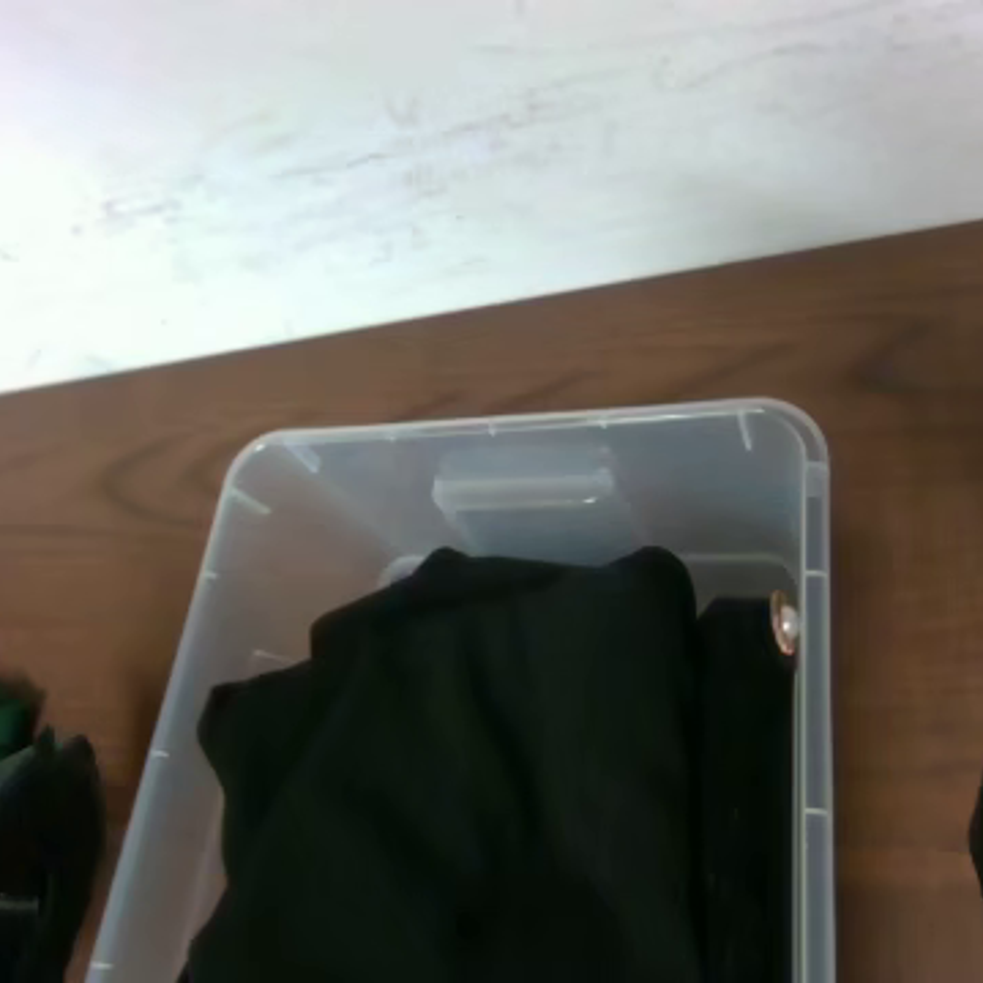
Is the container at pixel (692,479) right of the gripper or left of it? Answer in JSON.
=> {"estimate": "right"}
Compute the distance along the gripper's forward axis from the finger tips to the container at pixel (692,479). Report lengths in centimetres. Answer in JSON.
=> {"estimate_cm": 29.4}
